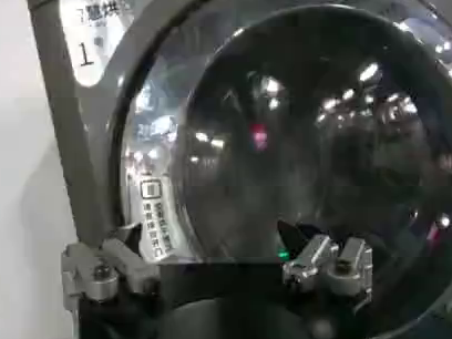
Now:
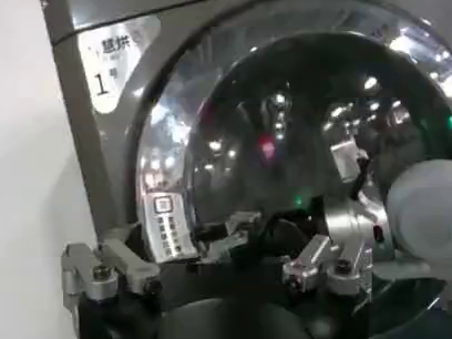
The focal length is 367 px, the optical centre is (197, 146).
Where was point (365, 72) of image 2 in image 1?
[366, 57]
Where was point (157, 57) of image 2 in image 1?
[147, 28]
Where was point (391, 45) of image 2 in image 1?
[398, 26]
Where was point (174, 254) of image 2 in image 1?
[162, 245]
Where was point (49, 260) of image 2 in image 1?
[25, 254]
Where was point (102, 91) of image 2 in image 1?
[85, 62]
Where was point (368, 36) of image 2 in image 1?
[375, 14]
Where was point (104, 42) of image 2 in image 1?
[89, 8]
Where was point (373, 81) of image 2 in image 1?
[374, 68]
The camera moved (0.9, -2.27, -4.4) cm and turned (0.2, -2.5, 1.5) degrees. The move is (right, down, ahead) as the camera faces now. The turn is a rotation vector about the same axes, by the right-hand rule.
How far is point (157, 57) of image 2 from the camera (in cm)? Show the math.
In image 1: (147, 28)
Lens distortion: small
With the camera's turn undone = (147, 28) rotated by (-0.2, 2.5, -1.5) degrees = (160, 31)
Disparity in y = 31 - 57 = -26 px
Pixels from centre = 31 - 146 = -115 px
Depth = (focal length × move down - pixels from centre × move ahead) / disparity = (367 × (-2.27) - (-115) × (-4.4)) / (-26) = (-833.09 - 506) / (-26) = -1339.09 / (-26) = 51.5 cm
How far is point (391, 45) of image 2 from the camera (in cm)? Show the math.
In image 1: (398, 26)
Lens distortion: small
With the camera's turn undone = (398, 26) rotated by (-0.2, 2.5, -1.5) degrees = (416, 19)
Disparity in y = 19 - 45 = -26 px
Pixels from centre = 19 - 146 = -127 px
Depth = (focal length × move down - pixels from centre × move ahead) / disparity = (367 × (-2.27) - (-127) × (-4.4)) / (-26) = (-833.09 - 558.8) / (-26) = -1391.89 / (-26) = 53.5 cm
